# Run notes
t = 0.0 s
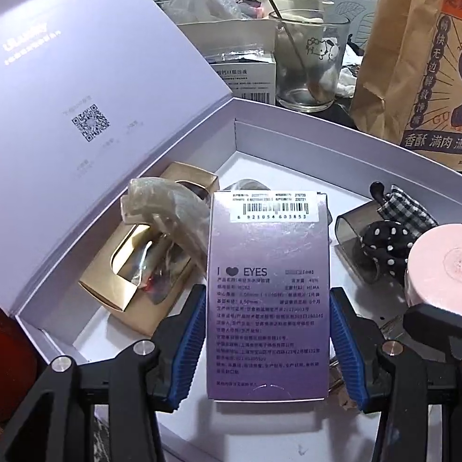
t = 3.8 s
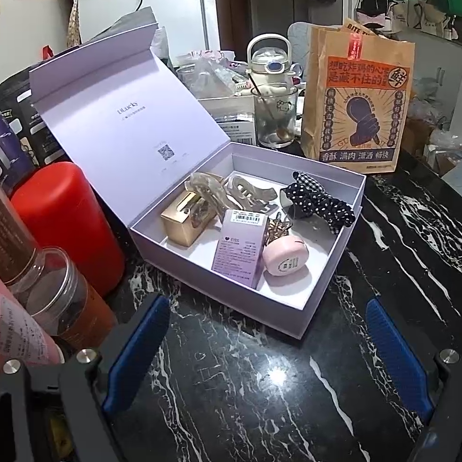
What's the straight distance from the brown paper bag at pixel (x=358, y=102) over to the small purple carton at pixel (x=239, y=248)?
27.3 centimetres

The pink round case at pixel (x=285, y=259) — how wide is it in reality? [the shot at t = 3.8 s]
5.0 centimetres

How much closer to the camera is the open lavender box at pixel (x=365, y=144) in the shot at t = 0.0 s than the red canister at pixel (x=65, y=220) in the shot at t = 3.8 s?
3.8 centimetres

